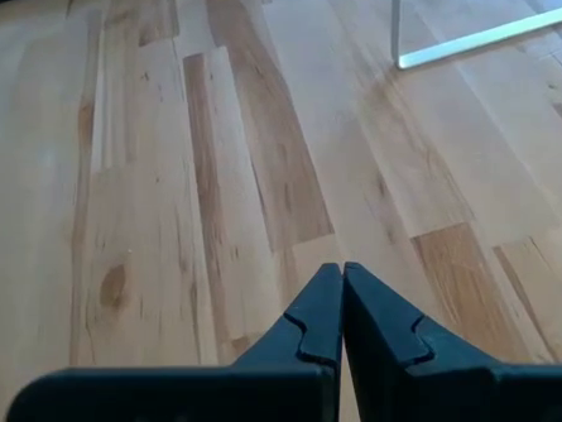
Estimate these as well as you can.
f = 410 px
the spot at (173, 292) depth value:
27.1 centimeters
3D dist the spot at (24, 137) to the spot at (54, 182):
7.7 centimeters
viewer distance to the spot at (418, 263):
24.6 centimeters
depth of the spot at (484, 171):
27.0 centimeters
